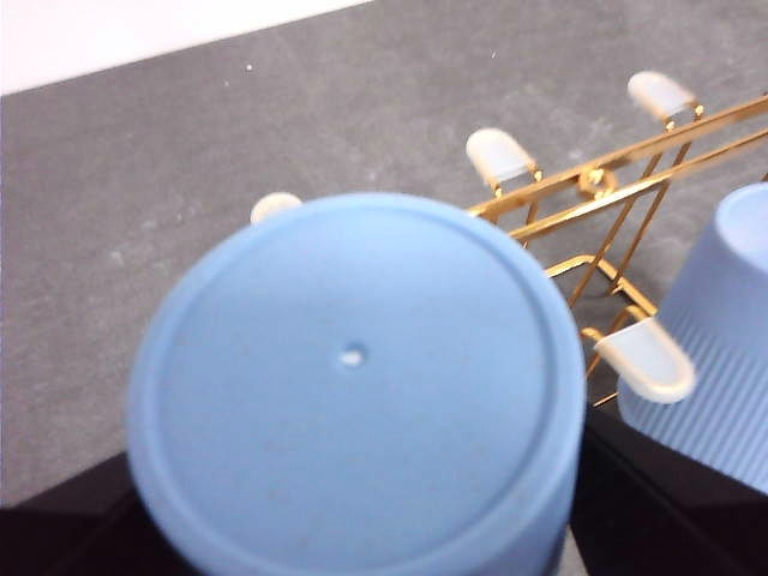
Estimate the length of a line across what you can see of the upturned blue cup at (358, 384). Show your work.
Physical size ≈ 6.3 cm
Endpoints: (130, 384), (585, 384)
Apparent size = 585 - 130 = 455 px
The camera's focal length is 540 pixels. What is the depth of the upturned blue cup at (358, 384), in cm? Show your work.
Depth = focal length × physical size / apparent size = 540 × 6.3 / 455 = 7.5 cm
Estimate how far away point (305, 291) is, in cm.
8.4
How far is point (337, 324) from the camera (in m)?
0.081
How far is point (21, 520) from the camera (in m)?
0.071
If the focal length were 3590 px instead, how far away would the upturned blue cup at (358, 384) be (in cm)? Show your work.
Depth = focal length × physical size / apparent size = 3590 × 6.3 / 455 = 49.7 cm
